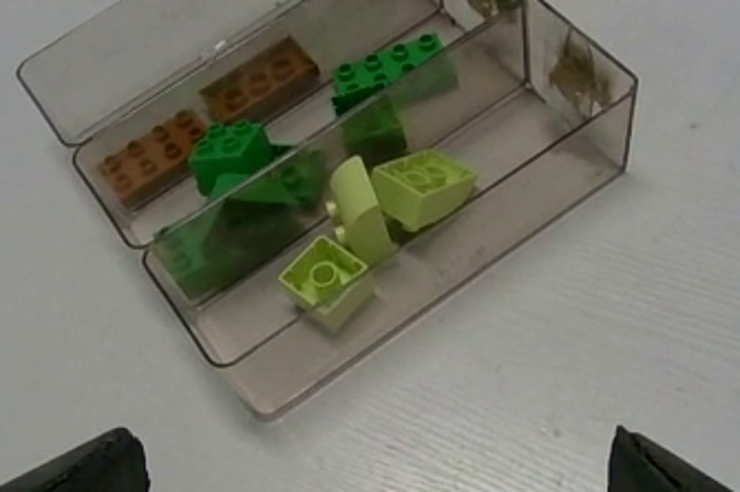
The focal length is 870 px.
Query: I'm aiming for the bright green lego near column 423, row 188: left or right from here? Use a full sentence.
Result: In the photo, the bright green lego near column 423, row 188 is found to the right of the gripper.
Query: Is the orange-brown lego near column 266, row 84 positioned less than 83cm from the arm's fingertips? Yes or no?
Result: yes
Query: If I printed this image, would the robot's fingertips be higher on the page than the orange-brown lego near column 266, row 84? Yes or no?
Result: No.
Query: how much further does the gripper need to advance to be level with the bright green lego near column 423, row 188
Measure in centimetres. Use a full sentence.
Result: For the fingertips to be even with the bright green lego near column 423, row 188, the arm must advance 25.1cm.
